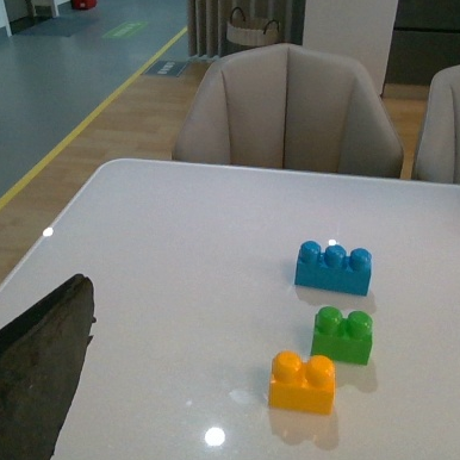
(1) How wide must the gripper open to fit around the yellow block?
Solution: 61 mm.
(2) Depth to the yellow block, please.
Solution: 451 mm.
